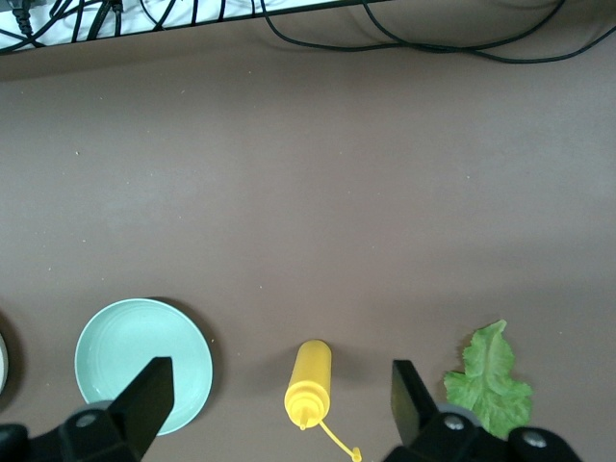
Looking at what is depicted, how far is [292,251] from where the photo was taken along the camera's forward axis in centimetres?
51.6

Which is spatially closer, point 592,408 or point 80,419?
point 80,419

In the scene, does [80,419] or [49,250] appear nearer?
[80,419]

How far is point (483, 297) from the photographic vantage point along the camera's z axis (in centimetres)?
50.4

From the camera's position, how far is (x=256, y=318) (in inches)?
20.70

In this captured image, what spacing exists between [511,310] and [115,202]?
0.57 meters

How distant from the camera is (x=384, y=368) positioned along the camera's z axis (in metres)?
0.52

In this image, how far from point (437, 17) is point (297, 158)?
259 mm

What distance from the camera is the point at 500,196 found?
494mm

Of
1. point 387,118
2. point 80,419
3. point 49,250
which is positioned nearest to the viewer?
point 80,419

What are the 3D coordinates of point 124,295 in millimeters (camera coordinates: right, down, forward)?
(-269, 90, 536)

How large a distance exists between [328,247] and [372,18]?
306 mm

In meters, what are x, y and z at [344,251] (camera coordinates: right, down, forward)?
(0.046, 0.026, 0.512)

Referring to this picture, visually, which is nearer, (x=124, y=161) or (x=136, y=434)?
(x=136, y=434)

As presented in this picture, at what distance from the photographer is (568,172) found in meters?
0.49

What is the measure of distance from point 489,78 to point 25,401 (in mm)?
811

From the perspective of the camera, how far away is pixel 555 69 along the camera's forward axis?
480 mm

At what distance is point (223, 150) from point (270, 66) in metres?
0.13

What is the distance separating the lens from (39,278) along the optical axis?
54.3 centimetres

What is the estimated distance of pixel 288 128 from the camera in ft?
1.66

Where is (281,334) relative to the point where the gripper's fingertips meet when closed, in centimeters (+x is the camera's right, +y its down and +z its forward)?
(-3.0, 8.4, 36.1)

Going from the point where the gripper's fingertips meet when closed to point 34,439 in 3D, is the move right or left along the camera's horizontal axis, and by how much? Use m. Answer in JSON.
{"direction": "left", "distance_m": 0.068}

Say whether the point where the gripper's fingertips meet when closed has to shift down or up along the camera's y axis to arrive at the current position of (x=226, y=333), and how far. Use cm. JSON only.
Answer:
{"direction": "down", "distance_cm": 8.4}

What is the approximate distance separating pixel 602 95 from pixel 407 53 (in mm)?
256

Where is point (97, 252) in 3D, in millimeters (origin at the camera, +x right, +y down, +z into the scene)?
(-308, 29, 535)

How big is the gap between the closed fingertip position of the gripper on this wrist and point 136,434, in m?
0.06

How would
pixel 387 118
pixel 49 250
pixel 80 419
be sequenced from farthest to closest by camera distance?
pixel 49 250 → pixel 387 118 → pixel 80 419
